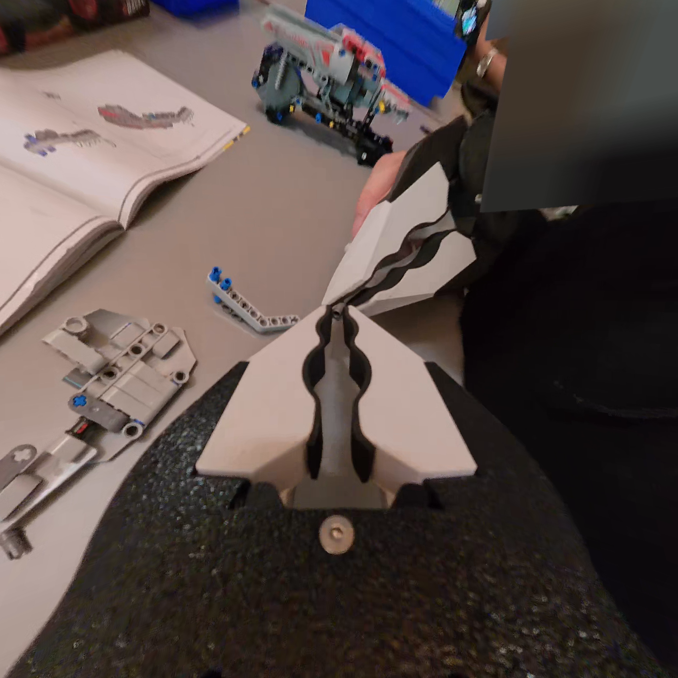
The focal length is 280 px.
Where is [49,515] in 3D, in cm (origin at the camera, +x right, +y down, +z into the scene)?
(-11.7, 7.1, 11.5)

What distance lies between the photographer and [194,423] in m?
0.075

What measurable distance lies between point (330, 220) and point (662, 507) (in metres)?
0.285

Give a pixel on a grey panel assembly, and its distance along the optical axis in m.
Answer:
(120,370), 0.140 m

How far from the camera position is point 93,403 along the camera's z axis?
0.406 feet

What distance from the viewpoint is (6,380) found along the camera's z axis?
5.07 inches

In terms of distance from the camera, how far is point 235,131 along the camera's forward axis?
0.930ft

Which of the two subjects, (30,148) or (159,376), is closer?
(159,376)

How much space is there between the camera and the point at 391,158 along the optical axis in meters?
0.193

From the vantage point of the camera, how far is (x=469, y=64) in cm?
81.9

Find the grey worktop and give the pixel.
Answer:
[257,206]

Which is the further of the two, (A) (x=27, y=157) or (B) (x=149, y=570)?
(A) (x=27, y=157)

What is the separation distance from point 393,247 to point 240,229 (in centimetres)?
13.6

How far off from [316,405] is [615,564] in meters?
0.163

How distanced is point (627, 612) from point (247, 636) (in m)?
0.178

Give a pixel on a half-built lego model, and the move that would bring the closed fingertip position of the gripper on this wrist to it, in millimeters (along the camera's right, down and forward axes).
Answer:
(326, 84), offset (-13, -250, 143)

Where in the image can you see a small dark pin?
(337, 315)

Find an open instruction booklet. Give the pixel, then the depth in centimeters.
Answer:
[91,154], 18.1 centimeters

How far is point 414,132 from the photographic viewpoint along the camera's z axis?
484 millimetres

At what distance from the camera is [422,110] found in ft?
1.830

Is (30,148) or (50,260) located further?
(30,148)

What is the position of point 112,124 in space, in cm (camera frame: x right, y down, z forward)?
(-17.2, -16.2, 21.6)
